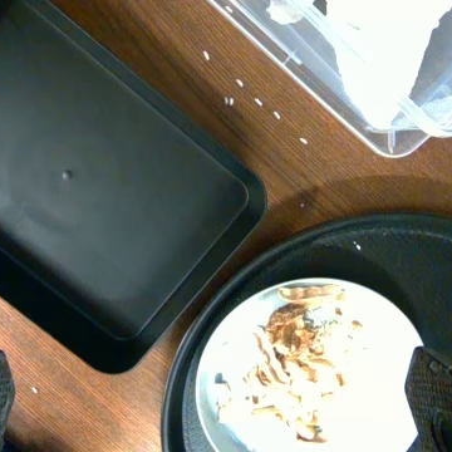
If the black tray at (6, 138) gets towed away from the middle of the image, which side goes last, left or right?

right

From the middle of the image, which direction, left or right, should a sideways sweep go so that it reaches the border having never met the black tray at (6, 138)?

right

